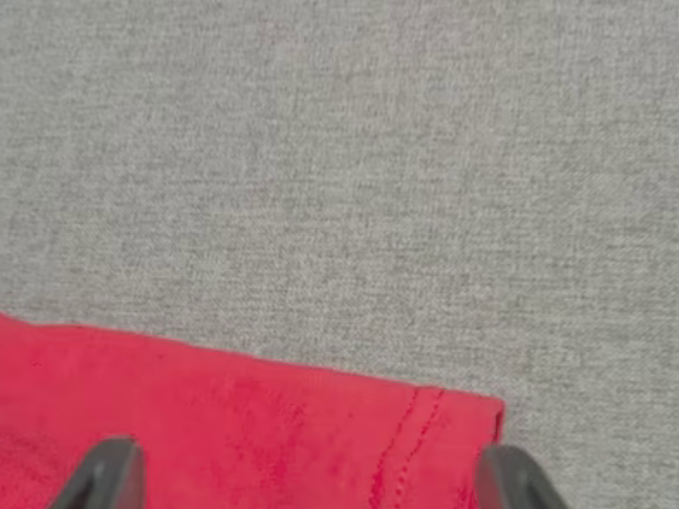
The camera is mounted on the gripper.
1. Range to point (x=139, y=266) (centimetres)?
21.6
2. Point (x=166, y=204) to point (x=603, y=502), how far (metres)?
0.129
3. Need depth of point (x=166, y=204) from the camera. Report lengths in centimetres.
22.4
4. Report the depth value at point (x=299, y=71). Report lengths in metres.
0.238
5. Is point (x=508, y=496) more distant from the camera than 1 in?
Yes
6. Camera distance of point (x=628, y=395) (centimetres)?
17.6
